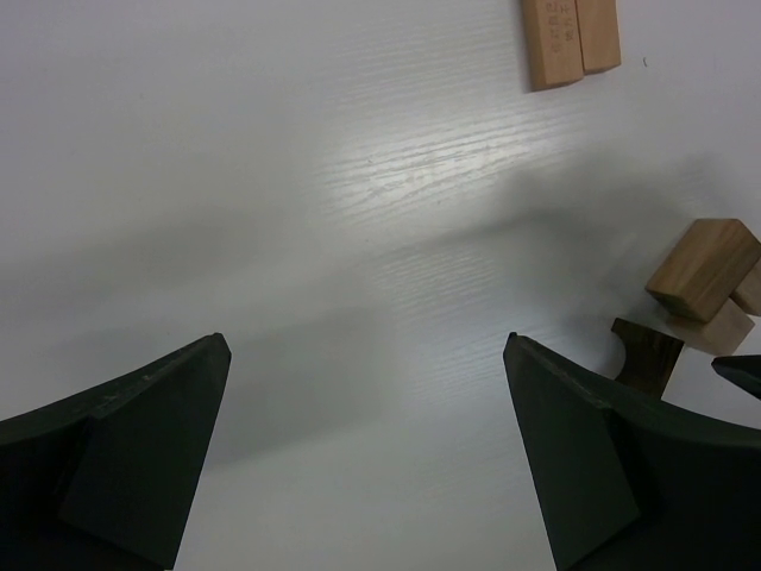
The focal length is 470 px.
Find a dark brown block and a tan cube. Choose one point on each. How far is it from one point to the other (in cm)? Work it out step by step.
Dark brown block: pixel (715, 256), depth: about 27.8 cm
Tan cube: pixel (719, 338), depth: about 28.7 cm
Gap across the image: about 5.1 cm
Depth gap = 28.7 - 27.8 = 0.9 cm
Distance = sqrt(gap across the image^2 + depth gap^2) = sqrt(5.1^2 + 0.9^2) = 5.2 cm
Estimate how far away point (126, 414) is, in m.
0.090
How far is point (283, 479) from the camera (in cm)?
27.7
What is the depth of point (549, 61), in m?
0.257
